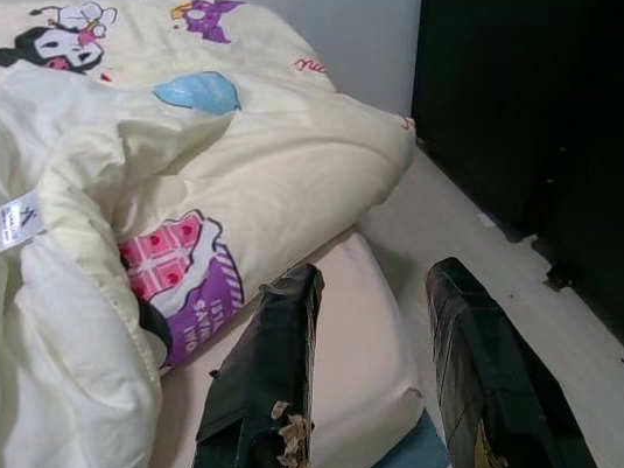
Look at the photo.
Q1. Compare the depth of the comforter at (x=184, y=184) and pixel (x=274, y=300); which is closer to the camera?
A1. pixel (x=274, y=300)

Q2. Where along the depth axis is pixel (x=208, y=304), counting from the camera in cm?
A2. approx. 39.0 centimeters

Q3. Is the camera closer to pixel (x=107, y=327) than to pixel (x=479, y=242)? (Y/N)
A3. Y

Q4. between pixel (x=412, y=33) and pixel (x=25, y=308) which is further from camera
A4. pixel (x=412, y=33)

Q5. From the camera, how far is pixel (x=372, y=119) in cm?
A5. approx. 53.7 centimeters

Q6. Now find how far pixel (x=25, y=308) is from the comforter at (x=184, y=184). Give it in cm.
A6. approx. 16.9 centimeters

Q7. Next, the distance between pixel (x=479, y=242) and pixel (x=372, y=119). Give it in cm.
A7. approx. 65.0 centimeters

Q8. How far does pixel (x=412, y=33) sit from pixel (x=107, y=327) in cm?
A8. approx. 101.2 centimeters

